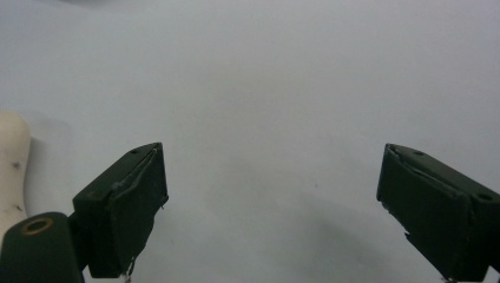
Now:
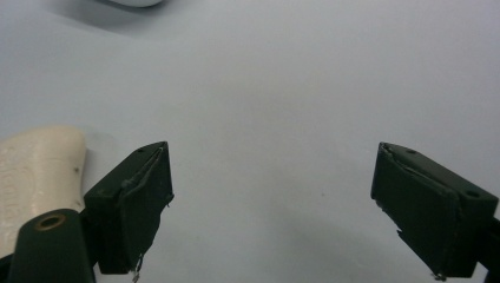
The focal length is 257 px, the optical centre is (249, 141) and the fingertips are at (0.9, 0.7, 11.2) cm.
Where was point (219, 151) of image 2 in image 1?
[197, 139]
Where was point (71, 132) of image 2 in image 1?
[10, 119]
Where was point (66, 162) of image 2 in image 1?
[3, 156]
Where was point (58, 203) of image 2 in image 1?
out of view
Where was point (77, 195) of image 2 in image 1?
[17, 196]
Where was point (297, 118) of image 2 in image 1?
[285, 102]
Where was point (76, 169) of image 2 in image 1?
[15, 164]
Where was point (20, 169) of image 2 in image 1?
out of view
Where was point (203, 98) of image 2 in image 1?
[176, 79]
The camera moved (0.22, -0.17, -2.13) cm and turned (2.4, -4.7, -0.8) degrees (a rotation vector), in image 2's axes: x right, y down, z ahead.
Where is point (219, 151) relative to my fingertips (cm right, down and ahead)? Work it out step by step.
In image 1: (197, 139)
Lens distortion: small
Corrected for the turn = (197, 139) rotated by (-2.4, 4.7, 0.8) degrees = (219, 149)
Parallax in y = 149 - 151 = -2 px, too small to triangulate
Depth ≈ 16.5 cm
Right of the camera = (x - centre x) × depth / focal length = (219 - 249) × 16.5 / 257 = -1.9 cm
Down from the camera = (y - centre y) × depth / focal length = (151 - 141) × 16.5 / 257 = 0.6 cm
Offset = (right, down, depth) - fingertips = (-1.9, 0.6, 16.5) - (0.9, 0.7, 11.2) = (-2.8, -0.1, 5.3) cm
Between the fingers? no
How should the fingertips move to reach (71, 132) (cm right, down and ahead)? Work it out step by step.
In image 1: (10, 119)
Lens distortion: small
Corrected for the turn = (10, 119) rotated by (-2.4, 4.7, 0.8) degrees = (47, 128)
Parallax in x = 47 - 71 = -24 px
Pixels from centre = 47 - 249 = -202 px
Depth = (focal length × move right - pixels from centre × move ahead) / parallax = (257 × 0.22 - (-202) × (-2.13)) / (-24) = (56.54 - 430.26) / (-24) = -373.72 / (-24) = 15.6 cm
Right of the camera = (x - centre x) × depth / focal length = (71 - 249) × 15.6 / 257 = -10.8 cm
Down from the camera = (y - centre y) × depth / focal length = (132 - 141) × 15.6 / 257 = -0.5 cm
Offset = (right, down, depth) - fingertips = (-10.8, -0.5, 15.6) - (0.9, 0.7, 11.2) = (-11.7, -1.2, 4.4) cm
Between the fingers? no
